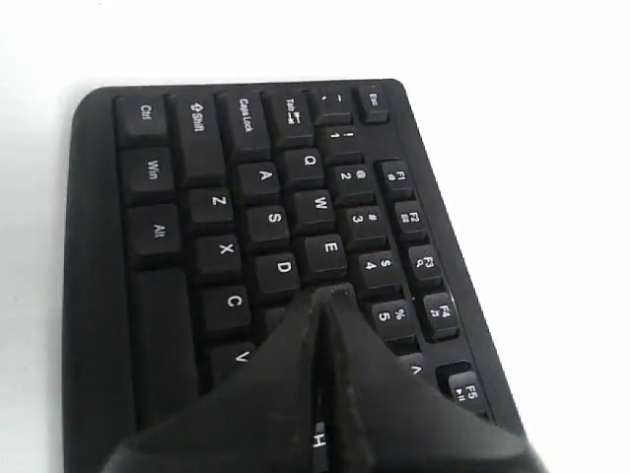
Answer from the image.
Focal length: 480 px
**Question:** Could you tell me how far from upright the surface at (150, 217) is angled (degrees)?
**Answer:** 86

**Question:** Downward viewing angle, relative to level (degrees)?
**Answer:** 64

